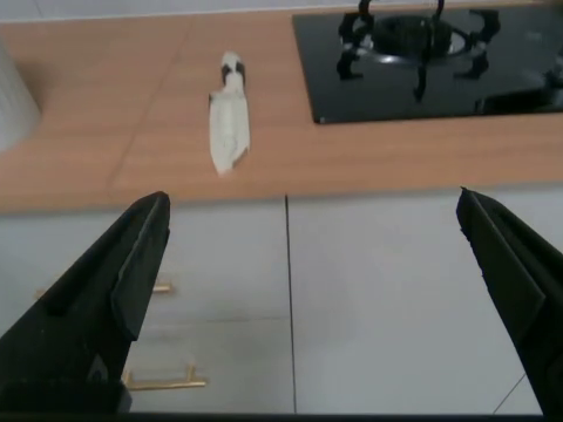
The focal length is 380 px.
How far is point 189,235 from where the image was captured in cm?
37.1

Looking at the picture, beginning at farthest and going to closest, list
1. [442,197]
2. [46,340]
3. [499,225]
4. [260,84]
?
[260,84]
[442,197]
[499,225]
[46,340]

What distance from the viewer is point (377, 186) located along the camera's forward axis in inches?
12.80

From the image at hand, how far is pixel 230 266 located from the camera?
411 mm

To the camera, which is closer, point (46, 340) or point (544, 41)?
point (46, 340)

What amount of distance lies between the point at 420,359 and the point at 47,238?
55.1 centimetres

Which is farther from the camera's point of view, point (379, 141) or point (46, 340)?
point (379, 141)

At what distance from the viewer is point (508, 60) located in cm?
49.4

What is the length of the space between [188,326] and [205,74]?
1.083 ft

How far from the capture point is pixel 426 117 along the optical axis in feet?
1.284

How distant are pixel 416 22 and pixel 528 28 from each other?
19.0 centimetres

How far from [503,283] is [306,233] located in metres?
0.283

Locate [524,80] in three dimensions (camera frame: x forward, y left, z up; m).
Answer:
(0.451, -0.293, 0.158)

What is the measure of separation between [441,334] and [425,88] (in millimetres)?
347

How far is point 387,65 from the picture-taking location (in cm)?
49.5

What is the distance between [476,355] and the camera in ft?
2.017

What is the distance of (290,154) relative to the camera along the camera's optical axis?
0.354 metres

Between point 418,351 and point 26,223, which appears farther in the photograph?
point 418,351

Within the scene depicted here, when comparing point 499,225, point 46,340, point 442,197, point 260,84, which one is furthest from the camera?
point 260,84

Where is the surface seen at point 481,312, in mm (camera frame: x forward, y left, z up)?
(513, -272, -138)

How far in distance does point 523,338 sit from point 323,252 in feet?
1.030

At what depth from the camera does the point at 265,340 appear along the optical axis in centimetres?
53.0

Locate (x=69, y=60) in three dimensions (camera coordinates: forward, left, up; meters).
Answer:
(0.570, 0.314, 0.225)
